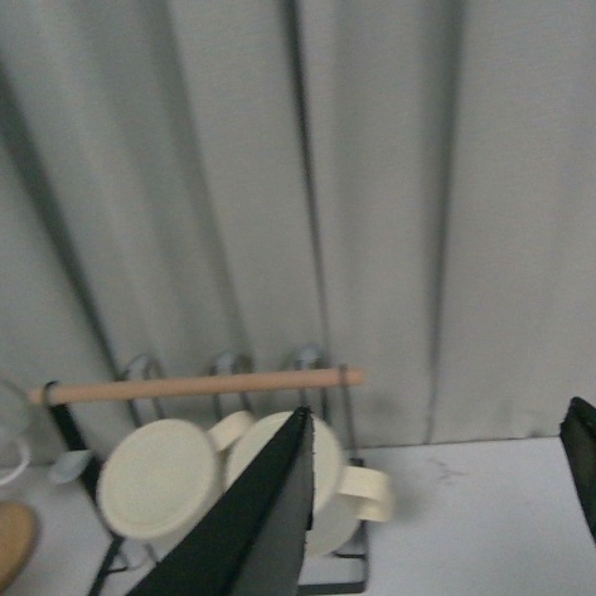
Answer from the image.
> how much left or right till im lined up with the cup at (353,494)
(in inches)
left 0.9
> how far ahead along the gripper direction is the cup at (353,494)
(in inches) Just the number.
5.2
